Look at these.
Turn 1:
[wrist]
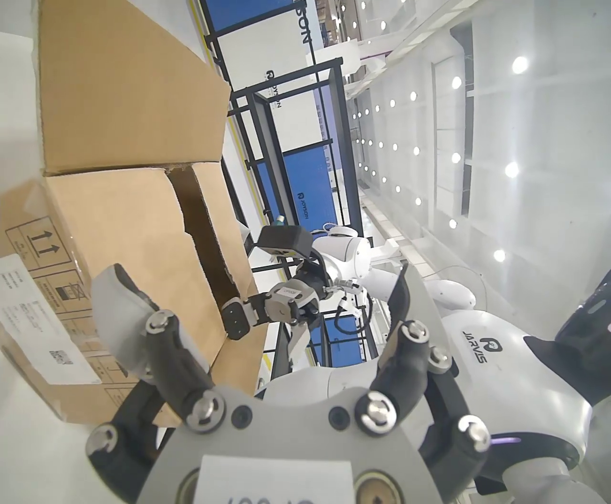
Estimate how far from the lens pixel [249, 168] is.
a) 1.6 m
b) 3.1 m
b)
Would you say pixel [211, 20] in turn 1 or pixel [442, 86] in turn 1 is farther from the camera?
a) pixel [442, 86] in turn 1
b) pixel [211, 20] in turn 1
a)
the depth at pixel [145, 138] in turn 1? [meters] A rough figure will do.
0.2 m
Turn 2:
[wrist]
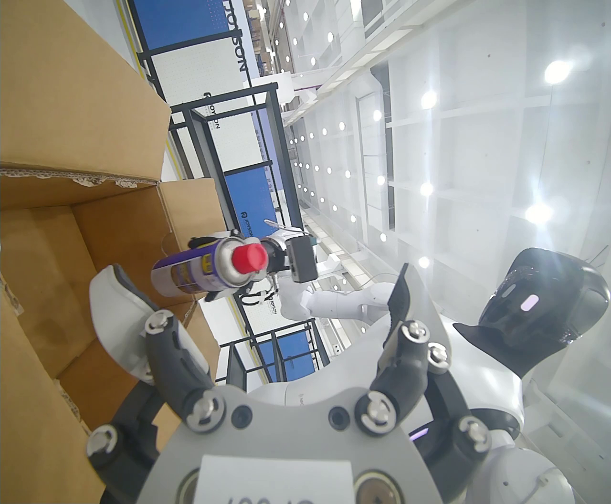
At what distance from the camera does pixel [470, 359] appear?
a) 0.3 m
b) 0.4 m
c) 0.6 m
b)
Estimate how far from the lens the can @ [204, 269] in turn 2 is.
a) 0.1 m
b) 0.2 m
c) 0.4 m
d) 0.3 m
d)
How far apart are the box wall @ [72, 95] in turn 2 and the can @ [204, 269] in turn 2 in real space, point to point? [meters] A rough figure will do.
0.2 m
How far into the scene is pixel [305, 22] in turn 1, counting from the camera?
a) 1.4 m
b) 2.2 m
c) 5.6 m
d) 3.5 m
b)
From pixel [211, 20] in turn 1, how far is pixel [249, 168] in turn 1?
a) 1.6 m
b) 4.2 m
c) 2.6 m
a)
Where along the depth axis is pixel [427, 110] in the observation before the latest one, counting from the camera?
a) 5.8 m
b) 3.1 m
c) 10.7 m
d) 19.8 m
a)
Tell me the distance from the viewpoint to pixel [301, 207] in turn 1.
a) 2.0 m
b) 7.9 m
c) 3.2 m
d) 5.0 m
c)
